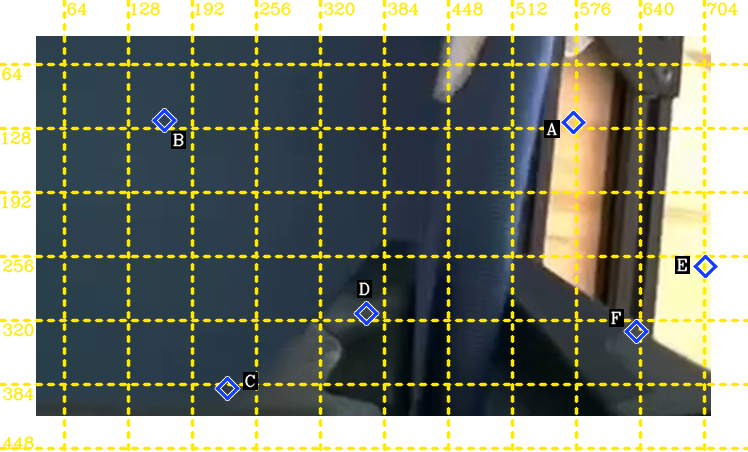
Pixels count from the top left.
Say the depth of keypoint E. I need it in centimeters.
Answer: about 32.6 cm
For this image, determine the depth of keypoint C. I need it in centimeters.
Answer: about 25.8 cm
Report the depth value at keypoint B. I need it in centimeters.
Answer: about 26.5 cm
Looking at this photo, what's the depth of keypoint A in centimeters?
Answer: about 30.4 cm
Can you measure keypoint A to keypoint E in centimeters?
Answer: about 10.2 cm
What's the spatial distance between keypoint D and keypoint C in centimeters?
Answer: about 19.6 cm
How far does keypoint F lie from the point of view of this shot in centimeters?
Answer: about 7.3 cm
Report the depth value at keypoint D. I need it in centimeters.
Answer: about 7.6 cm
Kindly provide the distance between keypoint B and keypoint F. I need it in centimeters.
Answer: about 23.0 cm
